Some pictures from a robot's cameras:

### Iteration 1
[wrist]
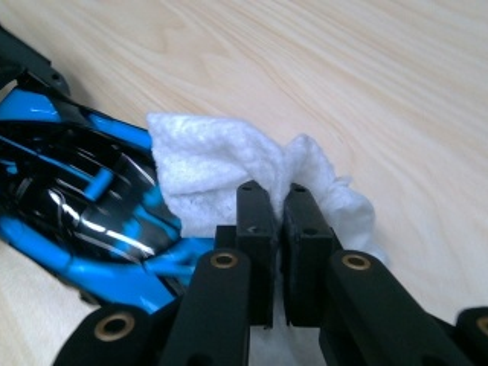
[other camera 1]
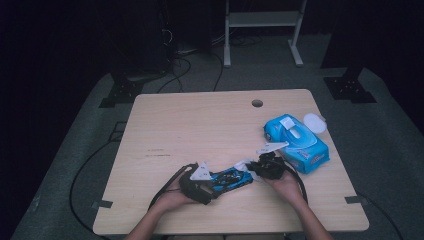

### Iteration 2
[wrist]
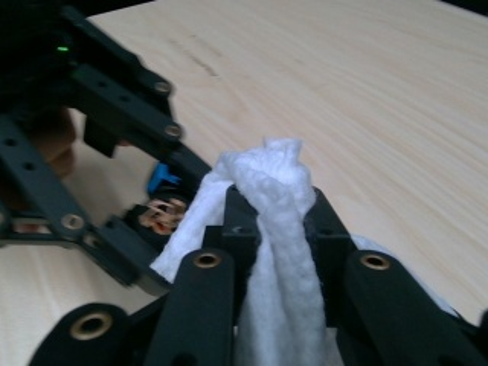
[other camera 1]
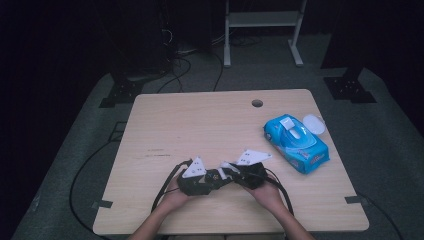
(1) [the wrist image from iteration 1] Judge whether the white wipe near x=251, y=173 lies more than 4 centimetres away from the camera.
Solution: Yes
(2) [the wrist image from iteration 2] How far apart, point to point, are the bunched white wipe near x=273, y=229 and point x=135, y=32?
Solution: Approximately 35.5 centimetres
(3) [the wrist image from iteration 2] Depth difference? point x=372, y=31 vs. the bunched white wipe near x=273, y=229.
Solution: Approximately 29.0 centimetres
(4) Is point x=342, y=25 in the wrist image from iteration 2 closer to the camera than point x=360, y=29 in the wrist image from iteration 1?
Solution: No
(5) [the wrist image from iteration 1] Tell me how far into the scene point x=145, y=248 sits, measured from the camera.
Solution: Approximately 10.5 centimetres
